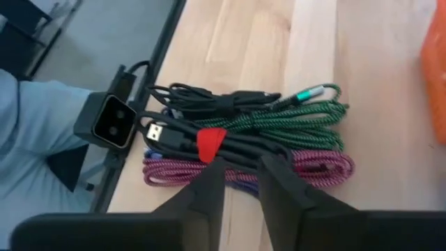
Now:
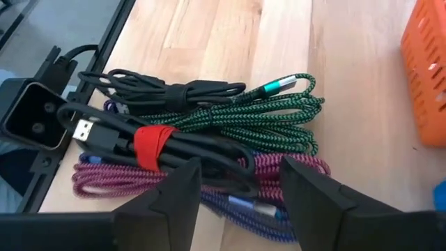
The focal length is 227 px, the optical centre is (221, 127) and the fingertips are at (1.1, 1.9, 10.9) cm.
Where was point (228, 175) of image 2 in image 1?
[273, 167]
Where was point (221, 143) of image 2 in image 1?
[265, 142]
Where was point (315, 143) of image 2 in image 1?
[341, 142]
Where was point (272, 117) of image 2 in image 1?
[304, 121]
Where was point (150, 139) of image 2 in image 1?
[210, 138]
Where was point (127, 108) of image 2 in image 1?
[181, 114]
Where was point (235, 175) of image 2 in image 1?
[278, 167]
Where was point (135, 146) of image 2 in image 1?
[197, 145]
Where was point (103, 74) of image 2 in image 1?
[165, 88]
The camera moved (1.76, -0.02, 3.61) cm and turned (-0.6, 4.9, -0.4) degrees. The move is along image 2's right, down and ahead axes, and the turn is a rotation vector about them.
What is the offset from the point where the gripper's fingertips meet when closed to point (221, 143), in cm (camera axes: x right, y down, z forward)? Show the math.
Same point in image 1: (265, 142)
Lens distortion: small
Corrected for the turn = (265, 142) rotated by (0.6, -4.9, 0.4) degrees = (245, 140)
Parallax in x = 245 − 221 = 24 px
Pixels from centre = 245 − 221 = 24 px
Depth = (focal length × move right − pixels from centre × move ahead) / parallax = (227 × 1.76 − 24 × 3.61) / 24 = (399.52 − 86.64) / 24 = 312.88 / 24 = 13.0 cm
Right of the camera = (x − centre x) × depth / focal length = (221 − 221) × 13.0 / 227 = 0.0 cm
Down from the camera = (y − centre y) × depth / focal length = (143 − 127) × 13.0 / 227 = 0.9 cm
From the fingertips = (right, down, depth) − fingertips = (0.0, 0.9, 13.0) − (1.1, 1.9, 10.9) = (-1.1, -1.0, 2.1) cm
If I closed now, would that point be between the fingertips? no
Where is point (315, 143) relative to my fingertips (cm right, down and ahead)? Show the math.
Same point in image 1: (341, 142)
Lens distortion: small
Corrected for the turn = (341, 142) rotated by (0.6, -4.9, 0.4) degrees = (317, 140)
Parallax in y = 140 − 143 = -3 px, too small to triangulate
Depth ≈ 14.9 cm
Right of the camera = (x − centre x) × depth / focal length = (315 − 221) × 14.9 / 227 = 6.2 cm
Down from the camera = (y − centre y) × depth / focal length = (143 − 127) × 14.9 / 227 = 1.1 cm
From the fingertips = (right, down, depth) − fingertips = (6.2, 1.1, 14.9) − (1.1, 1.9, 10.9) = (5.1, -0.8, 4.0) cm
If I closed now, would that point be between the fingertips? no
